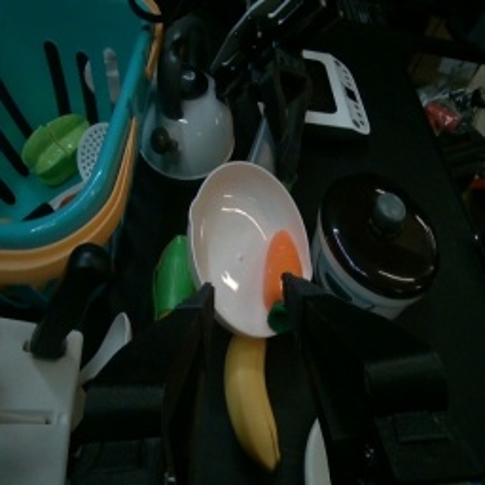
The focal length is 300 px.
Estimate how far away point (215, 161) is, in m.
0.351
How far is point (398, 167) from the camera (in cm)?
43.2
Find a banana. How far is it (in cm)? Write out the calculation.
Pixel: (251, 398)
Edge pixels: (226, 405), (267, 400)
Apparent span = √((267 − 226)² + (405 − 400)²) = 41 px
Real span ≈ 3.4 cm
Depth = focal length × real span ÷ apparent span = 300 × 3.4 ÷ 41 = 24.9 cm
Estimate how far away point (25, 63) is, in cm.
31.2
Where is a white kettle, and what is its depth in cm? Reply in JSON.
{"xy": [190, 137], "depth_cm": 33.1}
